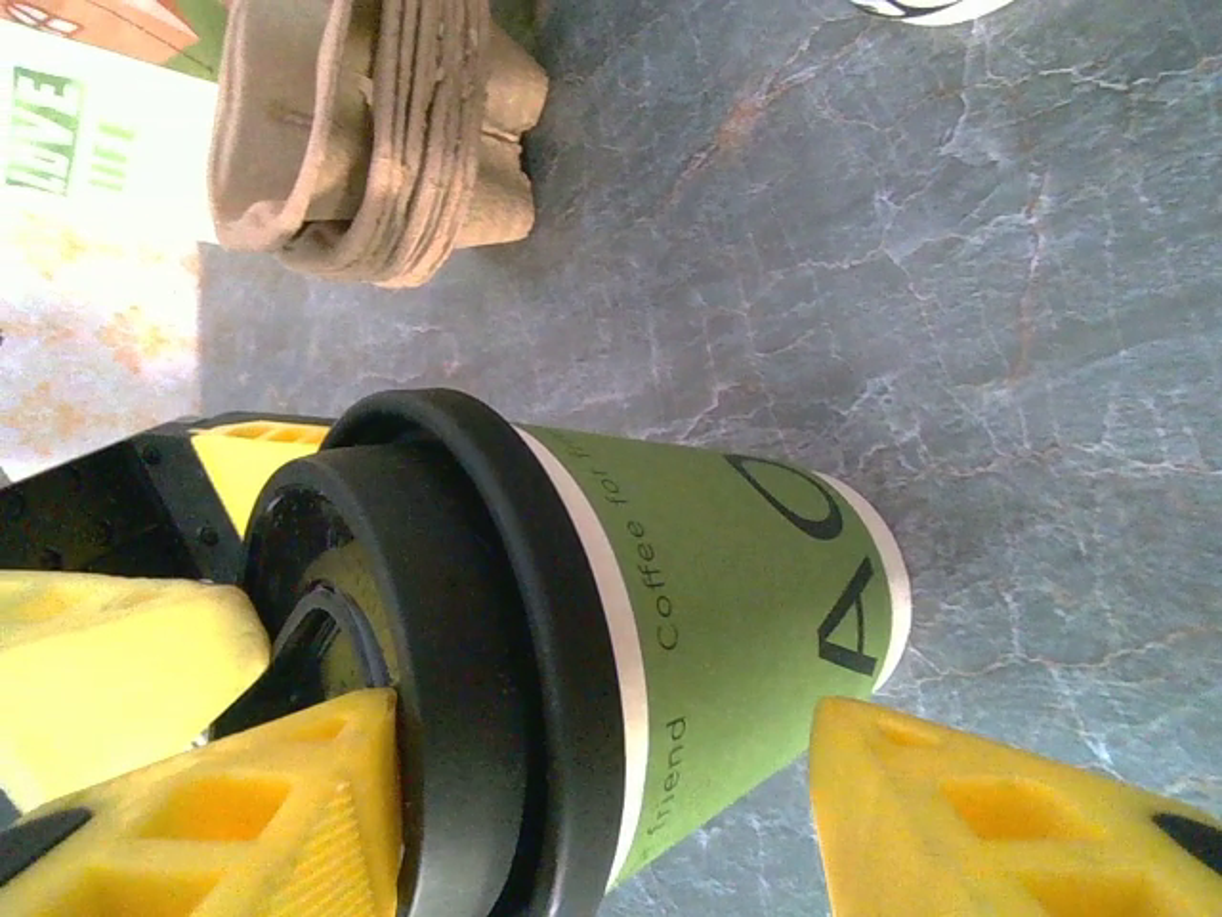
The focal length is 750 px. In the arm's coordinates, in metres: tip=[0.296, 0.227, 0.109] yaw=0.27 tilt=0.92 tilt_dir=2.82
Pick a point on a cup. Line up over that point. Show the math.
Cup: at (745, 612)
Spot straight below the gripper: (621, 733)
Gap right in the image ≈ -0.002 m
Gap up in the image ≈ 0.010 m
Image right, in the arm's axes = (cos(yaw), sin(yaw)) = (cos(0.27), sin(0.27)) = (0.964, 0.267)
Image up, in the arm's axes = (-sin(yaw), cos(yaw)) = (-0.267, 0.964)
Move = gap right × image right + gap up × image up = -0.002 × (0.964, 0.267) + 0.010 × (-0.267, 0.964) = (-0.005, 0.009) m
New position = tip + move = (0.296, 0.227) + (-0.005, 0.009) = (0.291, 0.236) m
Distance to move = √((-0.005)² + 0.009²) = 0.010 m
Lined up before the move (within 0.02 m)? 0.010 < 0.02, so yes
